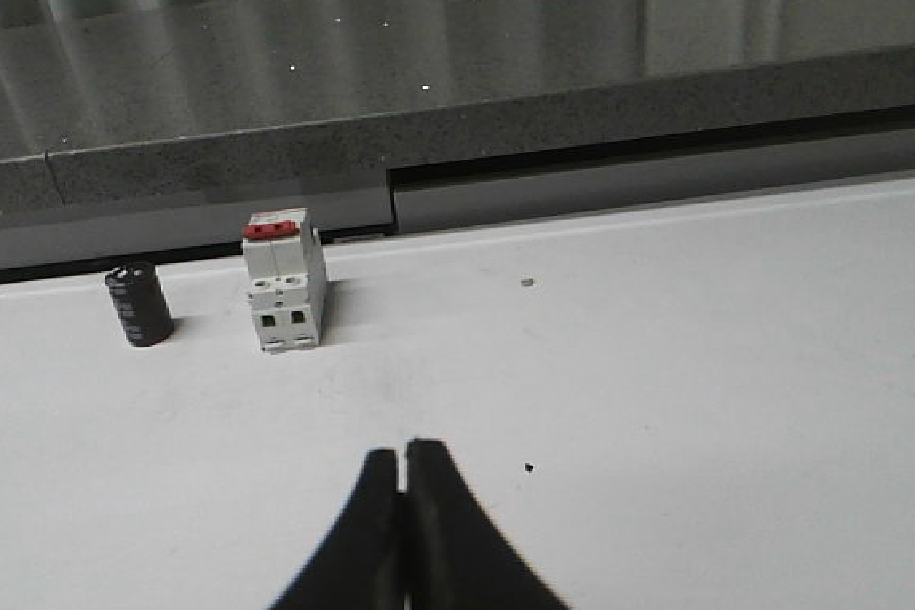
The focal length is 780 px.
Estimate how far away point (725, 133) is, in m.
0.571
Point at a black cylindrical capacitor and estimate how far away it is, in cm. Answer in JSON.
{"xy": [133, 285], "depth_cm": 47.7}
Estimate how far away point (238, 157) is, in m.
0.539
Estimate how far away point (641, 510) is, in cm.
32.8
